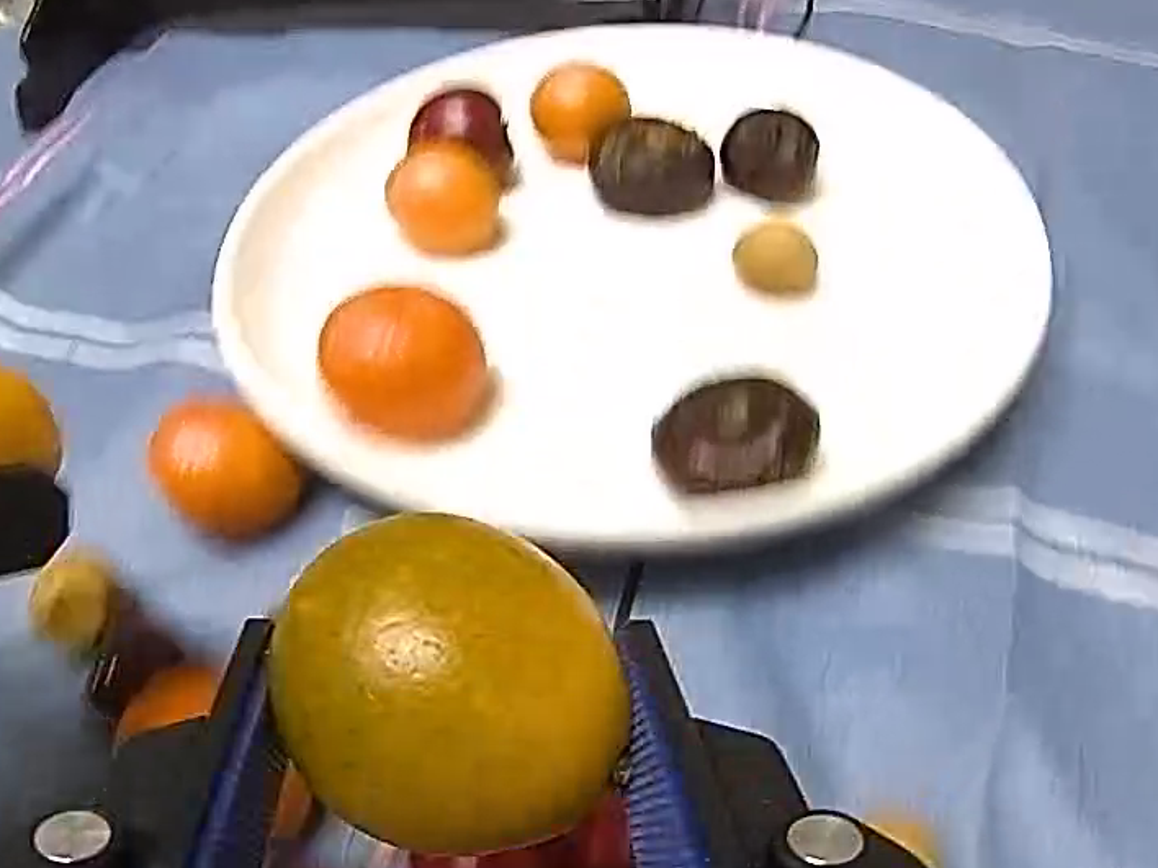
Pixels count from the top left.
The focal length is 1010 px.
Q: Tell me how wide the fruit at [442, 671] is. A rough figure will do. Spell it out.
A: four centimetres
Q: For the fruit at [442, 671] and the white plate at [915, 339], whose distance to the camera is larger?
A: the white plate
